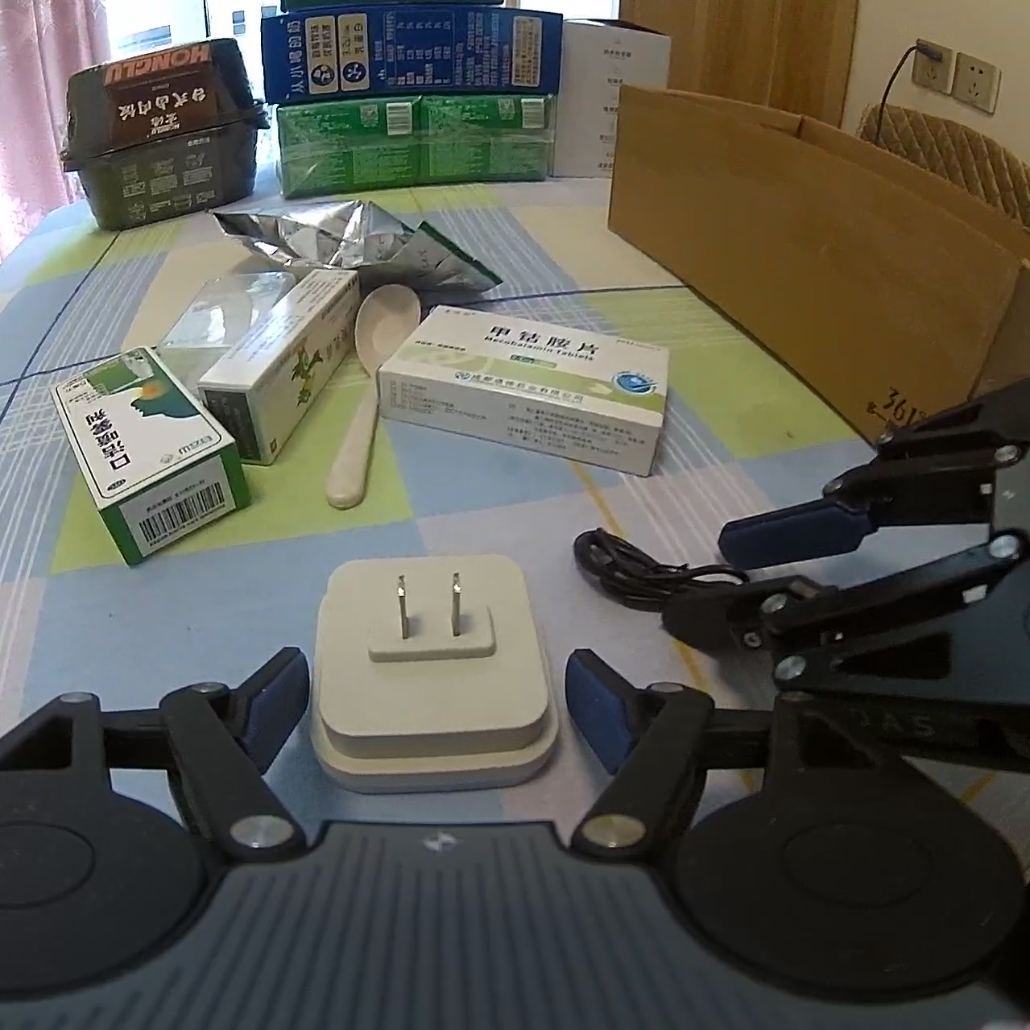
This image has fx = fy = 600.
Would the white plug adapter at pixel x=430, y=684 make it through a 1 inch-wide passage? Yes or no?
Answer:
no
Of the white plug adapter at pixel x=430, y=684 and the open cardboard box at pixel x=813, y=242, which is a longer way from the camera?
Answer:
the open cardboard box
Measure the straight-line distance from the white plug adapter at pixel x=430, y=684 to the white pill box at pixel x=524, y=395. A rough figure will do. Spell it out.
Answer:
five inches
I'm wondering how far the cream spoon at pixel x=353, y=457 is from the green box at pixel x=152, y=451. A rough figure will do. Spell it out.
Answer:
three inches
how big is the white pill box at pixel x=524, y=395 lengthwise
A rough figure will do. Spell it out.
Answer:
five inches
What distance is the white-green tube box at pixel x=277, y=367 from the camera at? A rough figure will do. Spell it out.
Answer:
nine inches
Next, the distance between the white-green tube box at pixel x=277, y=367 and the open cardboard box at pixel x=813, y=242. A rough figure will do. Spell it out.
Answer:
eleven inches
